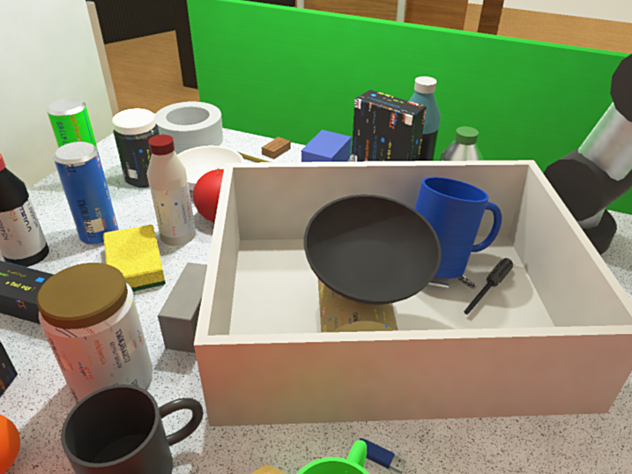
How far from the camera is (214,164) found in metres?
0.906

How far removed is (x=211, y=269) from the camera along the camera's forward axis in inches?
21.11

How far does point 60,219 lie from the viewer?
798 mm

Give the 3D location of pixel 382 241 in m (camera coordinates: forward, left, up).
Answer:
(0.608, -0.074, -0.005)

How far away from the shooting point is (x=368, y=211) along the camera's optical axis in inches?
24.21

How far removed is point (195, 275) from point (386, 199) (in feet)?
0.766

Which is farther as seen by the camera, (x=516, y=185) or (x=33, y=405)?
(x=516, y=185)

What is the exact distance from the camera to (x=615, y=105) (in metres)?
0.618

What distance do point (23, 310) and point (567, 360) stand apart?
581 mm

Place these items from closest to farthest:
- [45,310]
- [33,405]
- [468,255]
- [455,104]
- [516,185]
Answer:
[45,310]
[33,405]
[468,255]
[516,185]
[455,104]

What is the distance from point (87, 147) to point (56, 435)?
350mm

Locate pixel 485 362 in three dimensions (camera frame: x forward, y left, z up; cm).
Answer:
(49.1, -15.3, -11.3)

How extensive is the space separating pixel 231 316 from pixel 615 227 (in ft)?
1.739

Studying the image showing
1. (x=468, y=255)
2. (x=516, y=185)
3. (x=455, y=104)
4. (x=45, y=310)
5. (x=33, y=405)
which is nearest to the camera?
(x=45, y=310)

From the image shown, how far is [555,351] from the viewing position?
48.6 centimetres

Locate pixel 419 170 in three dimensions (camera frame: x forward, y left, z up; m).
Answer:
(0.703, -0.133, 0.086)

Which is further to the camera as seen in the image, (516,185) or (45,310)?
(516,185)

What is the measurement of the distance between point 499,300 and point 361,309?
0.221m

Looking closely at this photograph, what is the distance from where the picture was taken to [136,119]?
2.680 feet

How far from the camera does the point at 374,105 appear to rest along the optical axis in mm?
730

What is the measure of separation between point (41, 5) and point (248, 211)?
540 mm

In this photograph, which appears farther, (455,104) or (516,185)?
(455,104)

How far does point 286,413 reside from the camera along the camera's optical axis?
1.727 feet
